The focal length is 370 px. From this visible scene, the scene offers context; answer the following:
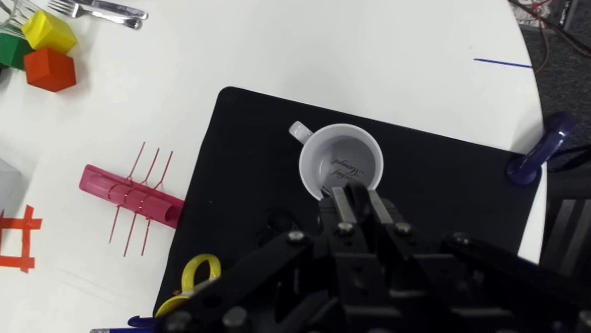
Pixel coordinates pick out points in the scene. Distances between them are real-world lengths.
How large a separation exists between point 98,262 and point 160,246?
0.370 ft

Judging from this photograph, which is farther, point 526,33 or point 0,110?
point 526,33

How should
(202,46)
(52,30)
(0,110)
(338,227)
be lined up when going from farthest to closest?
(0,110)
(52,30)
(202,46)
(338,227)

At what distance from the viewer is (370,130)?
480 millimetres

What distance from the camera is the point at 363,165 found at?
1.520 feet

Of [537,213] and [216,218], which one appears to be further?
[216,218]

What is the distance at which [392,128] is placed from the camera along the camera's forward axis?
0.473 metres

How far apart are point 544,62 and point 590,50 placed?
121 millimetres

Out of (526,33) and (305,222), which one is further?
(526,33)

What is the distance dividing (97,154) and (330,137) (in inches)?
15.99

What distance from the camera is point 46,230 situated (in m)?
0.601

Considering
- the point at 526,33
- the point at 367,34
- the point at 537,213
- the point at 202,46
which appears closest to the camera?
the point at 537,213

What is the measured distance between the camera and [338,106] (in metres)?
0.495

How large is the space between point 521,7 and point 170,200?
1.249m

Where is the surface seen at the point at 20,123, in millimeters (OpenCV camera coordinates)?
(-486, -75, 648)

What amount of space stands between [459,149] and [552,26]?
1017 mm

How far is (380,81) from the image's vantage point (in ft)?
1.587

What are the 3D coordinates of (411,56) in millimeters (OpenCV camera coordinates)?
(149, -141, 477)

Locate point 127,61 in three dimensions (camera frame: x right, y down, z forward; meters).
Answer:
(-0.276, -0.172, 0.603)

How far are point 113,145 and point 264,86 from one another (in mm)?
267

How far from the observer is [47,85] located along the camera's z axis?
23.94 inches

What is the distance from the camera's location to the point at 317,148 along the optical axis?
0.410 meters

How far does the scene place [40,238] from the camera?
60.2 cm
